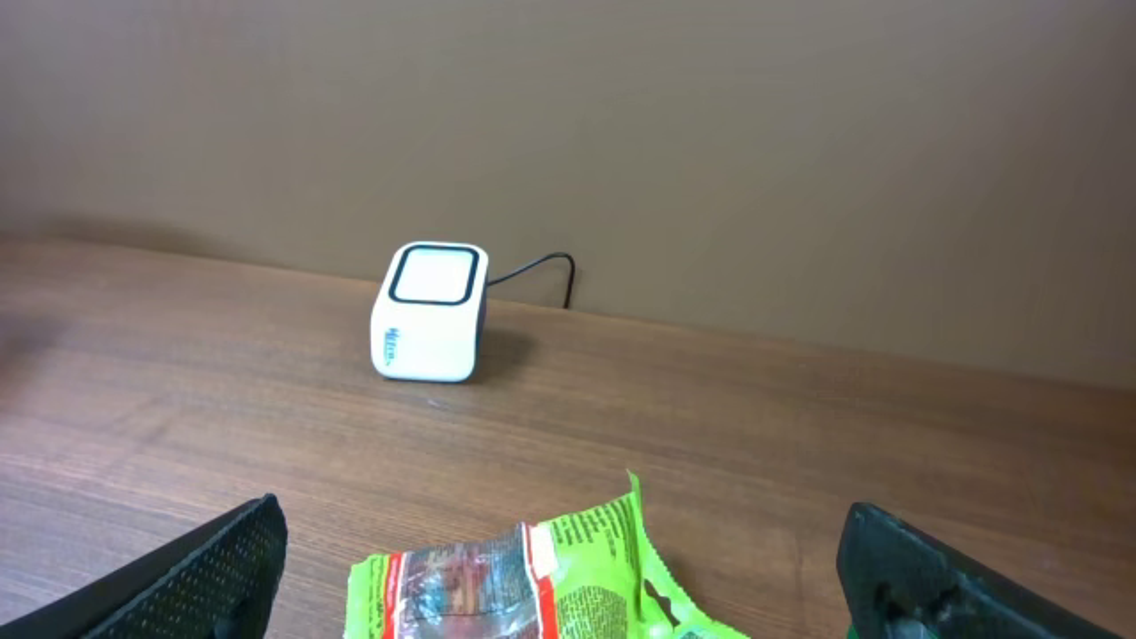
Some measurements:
If a ripple spread out evenly in all directions from the camera, which object would it pass first, the white rounded-square barcode scanner or the packet at column 570, row 579?

the packet

If this photo were converted to a disparity image with closer points shown lighter, which would be darker, the packet at column 570, row 579 or the white rounded-square barcode scanner?

the white rounded-square barcode scanner

